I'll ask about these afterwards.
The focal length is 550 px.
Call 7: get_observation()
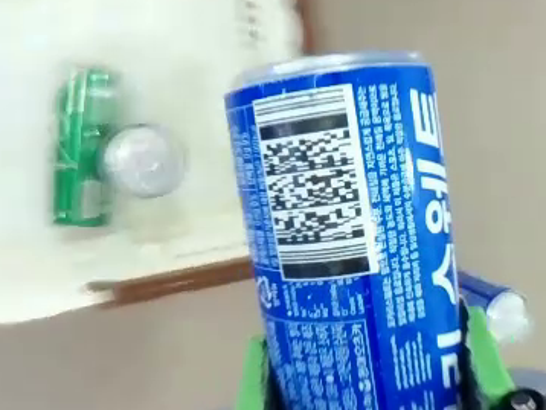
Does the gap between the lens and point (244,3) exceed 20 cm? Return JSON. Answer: {"result": true}
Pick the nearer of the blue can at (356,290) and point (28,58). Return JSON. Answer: {"result": "blue can at (356,290)"}
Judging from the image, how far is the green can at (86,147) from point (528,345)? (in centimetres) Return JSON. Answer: {"result_cm": 55.0}
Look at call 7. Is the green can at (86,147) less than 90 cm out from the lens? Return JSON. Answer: {"result": true}
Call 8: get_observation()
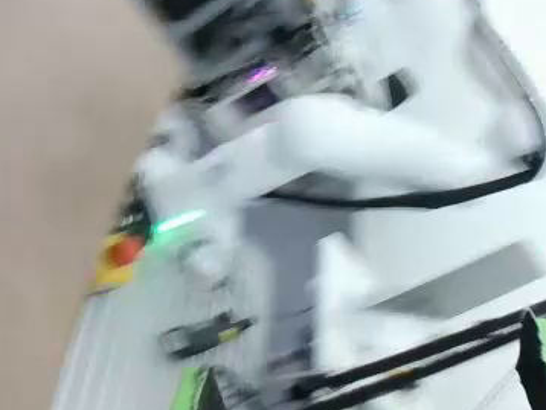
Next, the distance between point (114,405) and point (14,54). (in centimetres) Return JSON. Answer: {"result_cm": 50.9}
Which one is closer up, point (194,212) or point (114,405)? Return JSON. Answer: {"result": "point (114,405)"}
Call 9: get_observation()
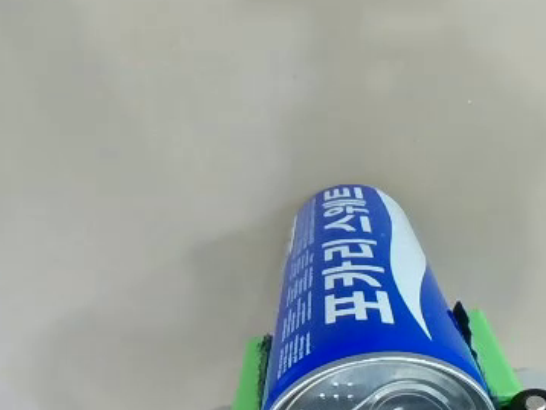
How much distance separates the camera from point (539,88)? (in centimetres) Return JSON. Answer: {"result_cm": 21.3}
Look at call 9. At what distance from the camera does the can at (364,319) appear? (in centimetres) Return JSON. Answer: {"result_cm": 11.4}
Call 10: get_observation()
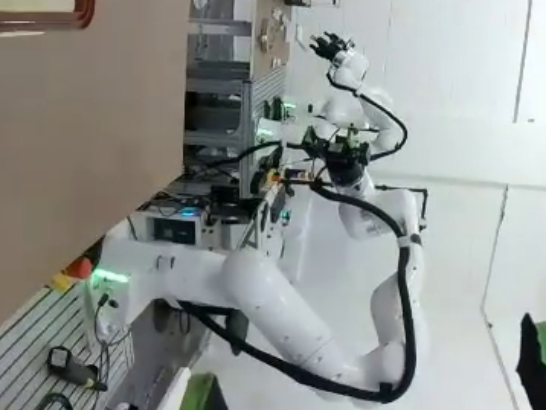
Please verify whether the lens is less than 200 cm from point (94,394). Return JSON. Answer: {"result": true}
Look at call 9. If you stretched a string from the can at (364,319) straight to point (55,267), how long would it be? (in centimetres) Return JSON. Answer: {"result_cm": 18.2}
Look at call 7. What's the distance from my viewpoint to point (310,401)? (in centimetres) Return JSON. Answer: {"result_cm": 12.1}
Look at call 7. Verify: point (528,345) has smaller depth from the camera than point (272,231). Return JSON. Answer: {"result": false}
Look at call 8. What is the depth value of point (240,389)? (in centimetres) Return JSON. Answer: {"result_cm": 101.4}
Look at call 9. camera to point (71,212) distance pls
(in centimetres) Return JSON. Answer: {"result_cm": 24.0}
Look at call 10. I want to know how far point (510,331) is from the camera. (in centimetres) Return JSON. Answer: {"result_cm": 416.6}
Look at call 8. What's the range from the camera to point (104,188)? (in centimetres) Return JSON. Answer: {"result_cm": 73.3}
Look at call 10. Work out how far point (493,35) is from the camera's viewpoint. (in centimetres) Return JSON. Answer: {"result_cm": 383.5}
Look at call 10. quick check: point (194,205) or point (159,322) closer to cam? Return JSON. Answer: {"result": "point (194,205)"}
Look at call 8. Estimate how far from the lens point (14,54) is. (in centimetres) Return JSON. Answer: {"result_cm": 66.3}
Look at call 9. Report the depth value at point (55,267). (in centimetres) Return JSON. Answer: {"result_cm": 24.7}
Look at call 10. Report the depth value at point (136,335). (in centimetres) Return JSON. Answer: {"result_cm": 356.1}
